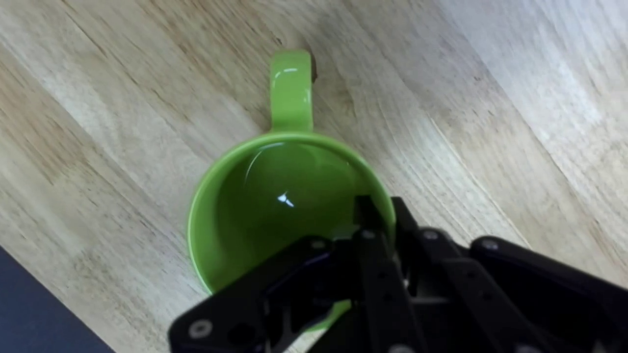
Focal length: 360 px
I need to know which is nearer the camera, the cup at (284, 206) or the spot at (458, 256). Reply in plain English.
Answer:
Measured from the camera, the closer of the cup at (284, 206) and the spot at (458, 256) is the spot at (458, 256).
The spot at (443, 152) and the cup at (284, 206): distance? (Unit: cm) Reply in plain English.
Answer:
Between the spot at (443, 152) and the cup at (284, 206), the distance is 13.4 cm.
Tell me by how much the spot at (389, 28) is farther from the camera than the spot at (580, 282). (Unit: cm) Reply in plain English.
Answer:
Compared with the spot at (580, 282), the spot at (389, 28) is farther from the lens by 15.3 cm.
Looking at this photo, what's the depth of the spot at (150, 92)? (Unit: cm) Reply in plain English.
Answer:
Seen from the camera, the spot at (150, 92) lies at a depth of 26.5 cm.
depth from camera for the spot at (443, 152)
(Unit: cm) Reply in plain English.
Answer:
From the lens, the spot at (443, 152) is about 27.2 cm away.
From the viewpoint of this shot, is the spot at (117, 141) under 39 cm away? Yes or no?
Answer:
Yes
